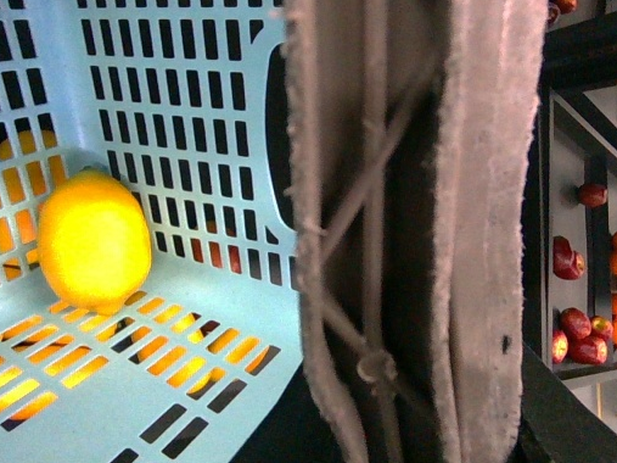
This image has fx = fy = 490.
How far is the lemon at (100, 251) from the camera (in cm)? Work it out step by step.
Physical size ≈ 7.9 cm
Opposite edges: (51, 192), (134, 292)
Apparent size = √((134 - 51)² + (292 - 192)²) = 130 px
Depth = focal length × physical size / apparent size = 490 × 7.9 / 130 = 29.8 cm
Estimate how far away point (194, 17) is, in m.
0.266
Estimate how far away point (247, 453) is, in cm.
6.7
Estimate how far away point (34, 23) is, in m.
0.288
